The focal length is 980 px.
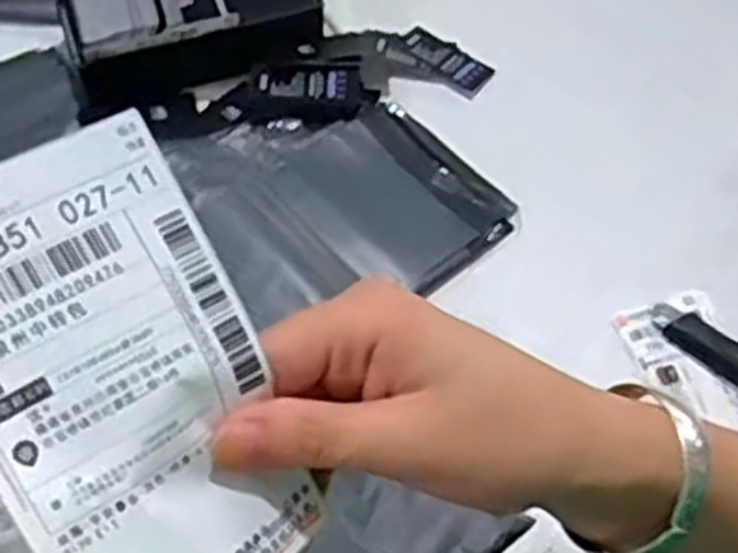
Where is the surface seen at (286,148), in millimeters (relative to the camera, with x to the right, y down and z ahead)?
(-69, -105, 817)

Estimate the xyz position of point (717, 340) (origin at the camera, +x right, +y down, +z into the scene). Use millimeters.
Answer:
(262, 50, 736)

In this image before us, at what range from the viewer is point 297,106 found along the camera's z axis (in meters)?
0.83

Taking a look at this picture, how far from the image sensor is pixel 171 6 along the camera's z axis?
0.82 metres

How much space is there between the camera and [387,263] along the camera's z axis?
768 millimetres

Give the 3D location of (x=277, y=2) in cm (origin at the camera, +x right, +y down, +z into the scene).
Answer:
(-8.0, -23.6, 86.1)

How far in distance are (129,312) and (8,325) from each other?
0.03 m

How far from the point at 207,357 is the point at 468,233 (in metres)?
0.55

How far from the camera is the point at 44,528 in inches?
9.12

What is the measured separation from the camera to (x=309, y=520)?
27.5 centimetres

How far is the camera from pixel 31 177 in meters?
0.24

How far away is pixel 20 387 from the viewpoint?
23.2 cm

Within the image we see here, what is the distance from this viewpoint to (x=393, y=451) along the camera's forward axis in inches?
10.20

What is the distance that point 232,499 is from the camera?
10.26 inches

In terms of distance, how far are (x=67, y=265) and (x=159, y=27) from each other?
60.1 centimetres

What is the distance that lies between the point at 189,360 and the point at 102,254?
3.5 centimetres
